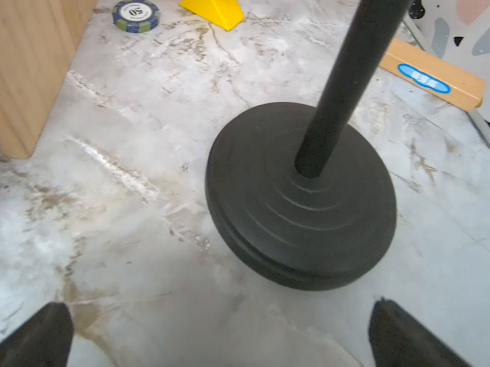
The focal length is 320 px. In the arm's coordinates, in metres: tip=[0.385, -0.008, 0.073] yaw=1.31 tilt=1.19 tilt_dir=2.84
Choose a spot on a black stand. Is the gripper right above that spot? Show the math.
Black stand: pixel (299, 183)
Spot straight below the gripper: (210, 354)
Error right in the picture: about 0.044 m
Error up in the picture: about 0.072 m
Picture right, in the arm's axes = (cos(yaw), sin(yaw)) = (cos(1.31), sin(1.31)) = (0.258, 0.966)
Picture up, in the arm's axes = (-sin(yaw), cos(yaw)) = (-0.966, 0.258)
Move = error right * picture right + error up * picture up = 0.044 * (0.258, 0.966) + 0.072 * (-0.966, 0.258) = (-0.058, 0.061) m
Target = tip + move = (0.385, -0.008) + (-0.058, 0.061) = (0.327, 0.053) m
Distance to move = sqrt((-0.058)^2 + 0.061^2) = 0.084 m
Lined up (within 0.02 m)? 0.084 >= 0.02, so no
